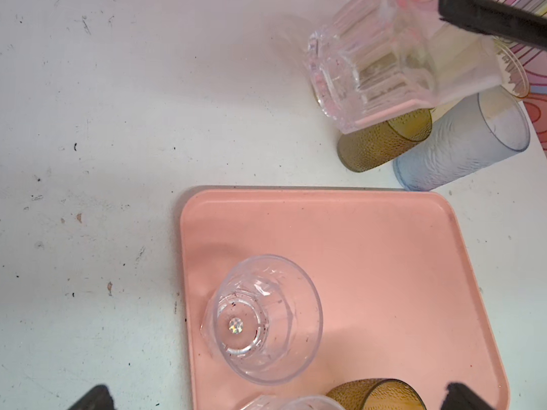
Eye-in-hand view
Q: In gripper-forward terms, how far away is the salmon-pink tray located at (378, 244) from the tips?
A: Around 29.2 centimeters.
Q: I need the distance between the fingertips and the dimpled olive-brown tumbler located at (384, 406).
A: Around 20.9 centimeters.
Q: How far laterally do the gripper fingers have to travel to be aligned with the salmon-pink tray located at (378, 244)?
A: 12.4 centimeters to the right.
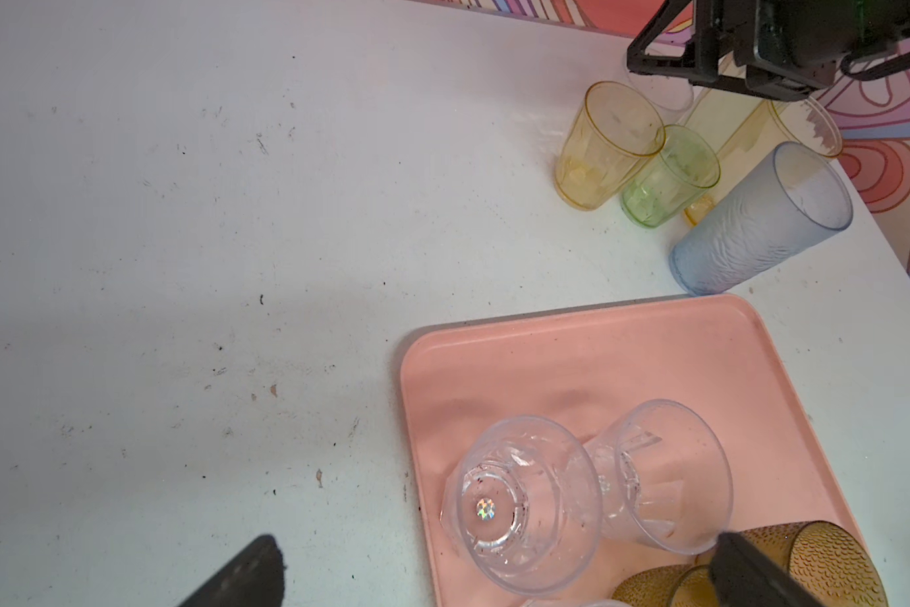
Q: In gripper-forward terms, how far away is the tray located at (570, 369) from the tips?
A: Around 25.3 centimeters.
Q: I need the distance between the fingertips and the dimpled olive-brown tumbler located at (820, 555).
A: Around 27.5 centimeters.
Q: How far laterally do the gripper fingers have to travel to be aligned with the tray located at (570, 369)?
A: 6.3 centimeters to the right.
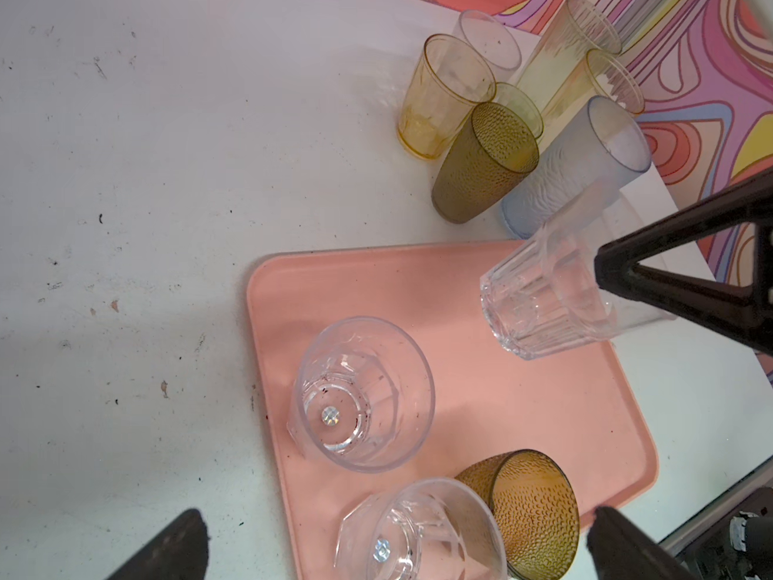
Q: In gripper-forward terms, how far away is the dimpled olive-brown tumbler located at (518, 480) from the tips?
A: Around 11.8 centimeters.
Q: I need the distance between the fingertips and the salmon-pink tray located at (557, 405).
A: Around 34.1 centimeters.
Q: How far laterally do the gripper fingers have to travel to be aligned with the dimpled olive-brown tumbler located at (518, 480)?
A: 7.8 centimeters to the right.
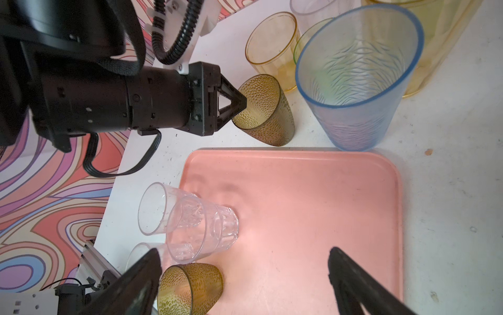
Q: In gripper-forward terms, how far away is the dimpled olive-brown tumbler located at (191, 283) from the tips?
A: Around 7.7 centimeters.
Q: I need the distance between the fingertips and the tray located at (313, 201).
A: Around 18.6 centimeters.
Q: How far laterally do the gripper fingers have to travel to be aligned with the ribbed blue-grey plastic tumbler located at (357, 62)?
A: 11.6 centimeters to the right.
